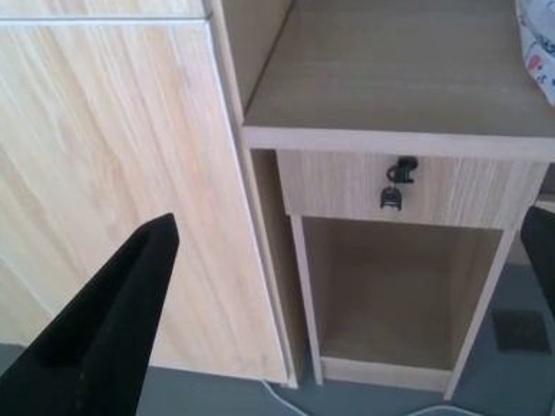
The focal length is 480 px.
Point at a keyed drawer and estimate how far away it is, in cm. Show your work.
Location: (465, 192)
Edges: (281, 183), (535, 196)
Size in the image = √((535 - 281)² + (196 - 183)²) = 254 px
Physical size ≈ 28.1 cm
Distance = focal length · physical size / size in the image = 480 · 28.1 / 254 = 53.1 cm
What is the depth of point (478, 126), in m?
0.47
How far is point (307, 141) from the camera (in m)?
0.49
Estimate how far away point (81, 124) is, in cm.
51.4
